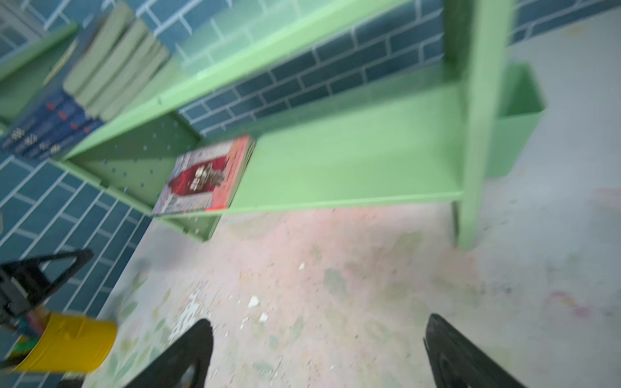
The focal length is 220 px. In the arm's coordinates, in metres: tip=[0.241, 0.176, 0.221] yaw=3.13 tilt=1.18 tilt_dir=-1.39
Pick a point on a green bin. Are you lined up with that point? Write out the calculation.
Green bin: at (514, 120)
Spot straight below the gripper: (397, 364)
Gap right in the image: about 0.178 m
Gap up in the image: about 0.182 m
Image right, in the arm's axes = (cos(yaw), sin(yaw)) = (cos(3.13), sin(3.13)) = (-1.000, 0.012)
Image up, in the arm's axes = (-sin(yaw), cos(yaw)) = (-0.012, -1.000)
Move = gap right * image right + gap up * image up = 0.178 * (-1.000, 0.012) + 0.182 * (-0.012, -1.000) = (-0.180, -0.180) m
New position = tip + move = (0.241, 0.176) + (-0.180, -0.180) = (0.061, -0.004) m
Length of the move = sqrt((-0.180)^2 + (-0.180)^2) = 0.255 m
Lined up (within 0.02 m)? 0.255 >= 0.02, so no
